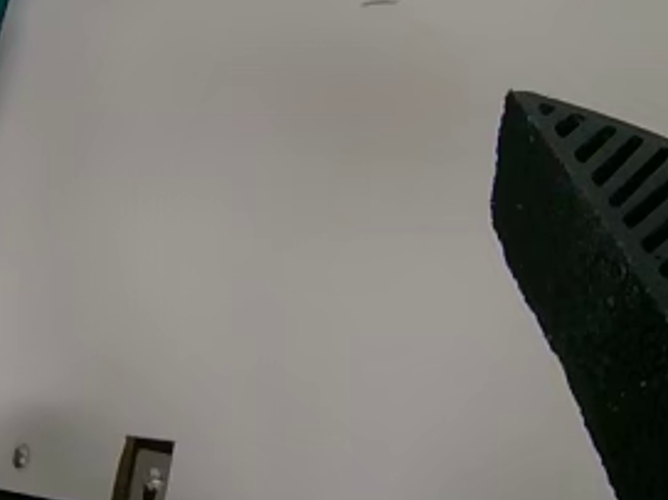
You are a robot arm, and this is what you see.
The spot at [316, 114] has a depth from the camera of 54 cm.
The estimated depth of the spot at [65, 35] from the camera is 70 cm.
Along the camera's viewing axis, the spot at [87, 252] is 62 cm out.
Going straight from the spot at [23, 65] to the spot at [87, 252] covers 20 cm.
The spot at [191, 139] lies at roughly 59 cm from the camera.
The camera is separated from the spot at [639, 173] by 10 cm.
